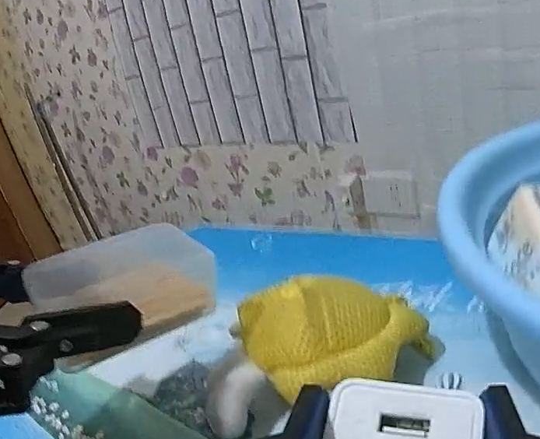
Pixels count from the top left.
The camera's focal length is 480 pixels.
- camera distance: the point at (261, 86) less than the point at (136, 343)? Write 1 for yes and 0 for no.
- 0
- Is it the point at (257, 133) or the point at (154, 391) that's farther from the camera?
- the point at (257, 133)
- farther from camera: the point at (388, 182) or the point at (217, 402)?
- the point at (388, 182)
